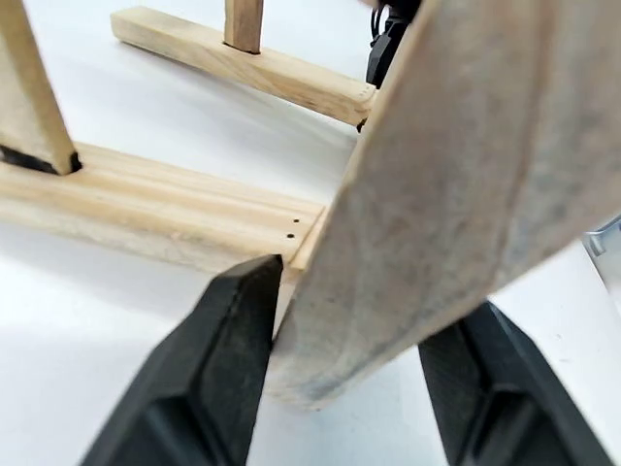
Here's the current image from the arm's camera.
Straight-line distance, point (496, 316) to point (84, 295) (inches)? About 5.4 inches.
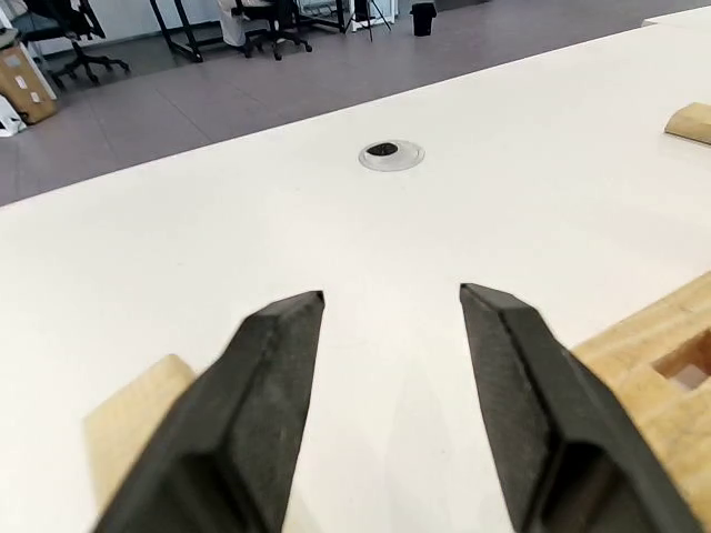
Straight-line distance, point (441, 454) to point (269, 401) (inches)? About 3.9 inches.
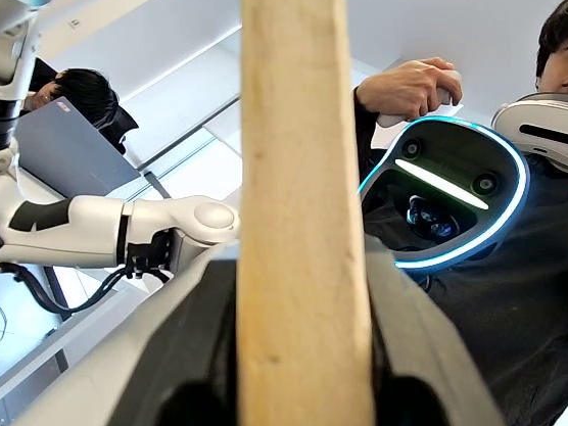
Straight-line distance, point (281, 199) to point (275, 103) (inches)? About 0.9 inches.
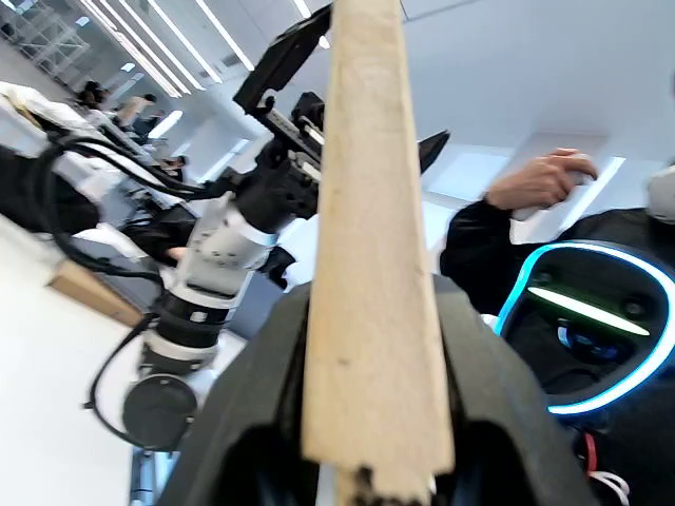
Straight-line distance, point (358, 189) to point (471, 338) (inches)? About 1.6 inches.
